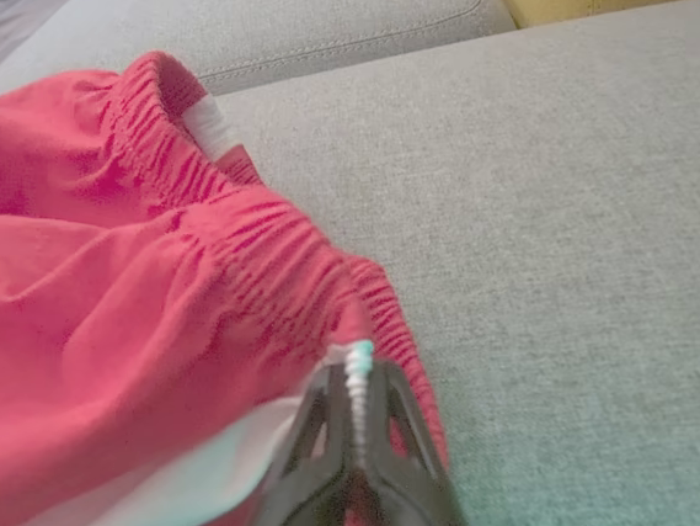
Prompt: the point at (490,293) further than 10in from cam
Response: No

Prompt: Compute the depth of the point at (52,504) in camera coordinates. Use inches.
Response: About 4in

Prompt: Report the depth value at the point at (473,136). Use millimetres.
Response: About 234mm

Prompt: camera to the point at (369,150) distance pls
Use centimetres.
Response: About 24cm

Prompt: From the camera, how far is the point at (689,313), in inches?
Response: About 6in

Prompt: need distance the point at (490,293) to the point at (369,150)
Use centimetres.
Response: About 10cm

